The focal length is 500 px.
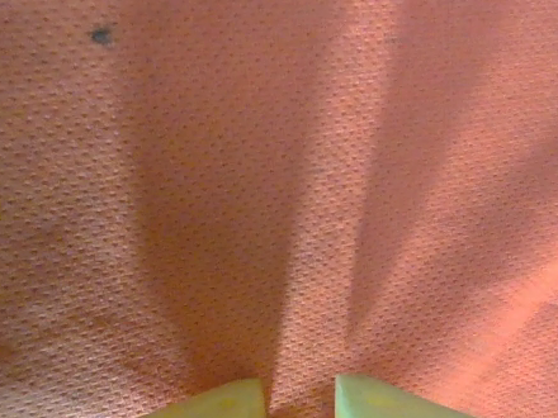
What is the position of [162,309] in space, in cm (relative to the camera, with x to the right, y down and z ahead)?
(-2.0, 1.7, 8.5)

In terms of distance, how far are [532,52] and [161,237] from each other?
7.8 cm

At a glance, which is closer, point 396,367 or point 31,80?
point 31,80

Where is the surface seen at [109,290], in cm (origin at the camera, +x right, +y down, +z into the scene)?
(-2.8, 1.4, 8.2)

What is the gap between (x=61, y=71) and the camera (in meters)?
0.07

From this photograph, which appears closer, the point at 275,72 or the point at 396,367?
the point at 275,72

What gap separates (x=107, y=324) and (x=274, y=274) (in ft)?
0.10

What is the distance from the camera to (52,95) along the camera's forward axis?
73mm

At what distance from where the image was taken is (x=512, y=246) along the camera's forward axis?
0.343ft

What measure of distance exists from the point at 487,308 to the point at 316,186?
0.05 metres

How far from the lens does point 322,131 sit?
0.09 meters

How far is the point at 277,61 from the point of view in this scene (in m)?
0.08

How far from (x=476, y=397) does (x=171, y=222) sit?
80mm

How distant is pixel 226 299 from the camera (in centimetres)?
8.8

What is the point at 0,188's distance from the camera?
0.243 feet

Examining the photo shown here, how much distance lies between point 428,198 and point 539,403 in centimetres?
6.5

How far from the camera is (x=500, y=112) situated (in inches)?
3.79

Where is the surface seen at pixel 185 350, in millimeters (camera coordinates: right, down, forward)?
(-17, 25, 88)

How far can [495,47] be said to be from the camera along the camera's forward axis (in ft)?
0.30

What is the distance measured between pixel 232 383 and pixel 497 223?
63 millimetres
